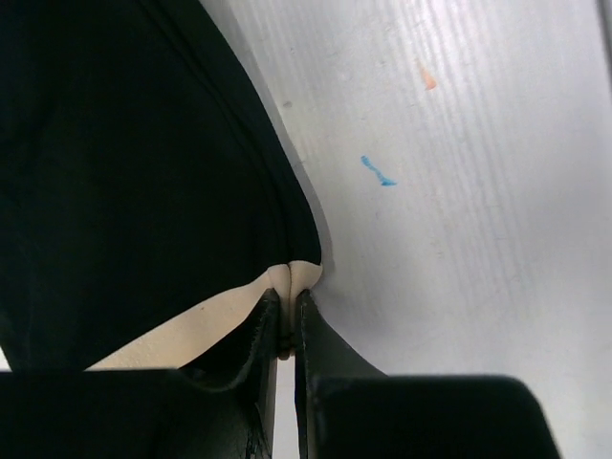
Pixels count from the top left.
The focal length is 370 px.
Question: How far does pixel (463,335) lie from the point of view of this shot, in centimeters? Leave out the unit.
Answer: 15.2

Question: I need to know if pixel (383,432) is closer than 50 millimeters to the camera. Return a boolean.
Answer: True

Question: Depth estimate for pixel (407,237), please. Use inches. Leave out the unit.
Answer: 5.8

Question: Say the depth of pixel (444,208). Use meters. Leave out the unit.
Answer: 0.142

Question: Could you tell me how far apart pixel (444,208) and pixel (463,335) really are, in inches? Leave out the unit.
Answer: 2.1

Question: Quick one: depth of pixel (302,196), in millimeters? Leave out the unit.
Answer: 147

